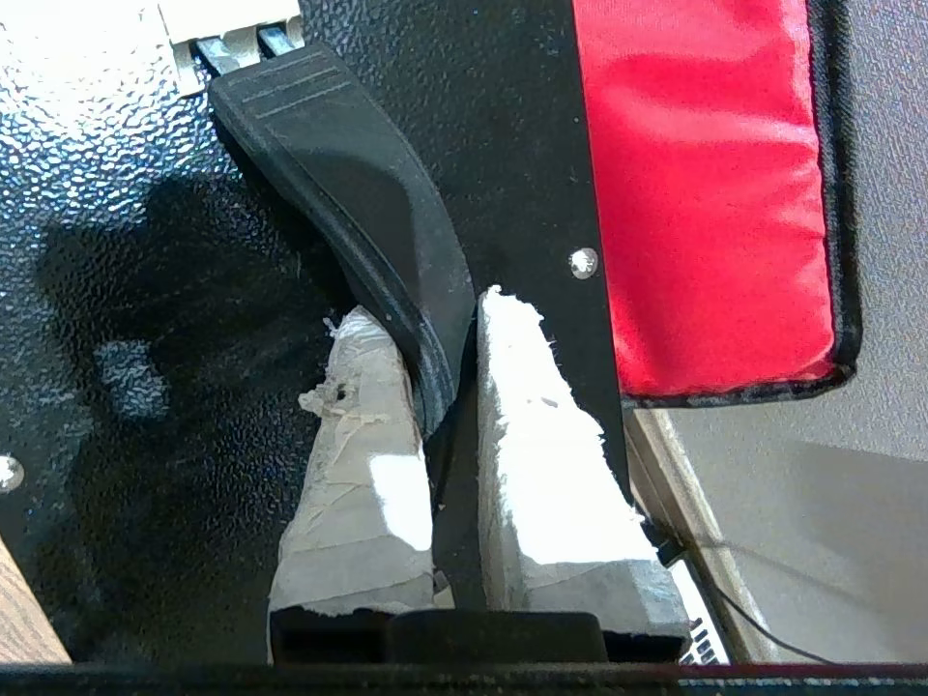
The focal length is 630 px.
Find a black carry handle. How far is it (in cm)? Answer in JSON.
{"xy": [301, 114], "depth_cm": 10.9}
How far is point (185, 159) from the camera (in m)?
0.118
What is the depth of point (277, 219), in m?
0.129
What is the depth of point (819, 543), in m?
0.385
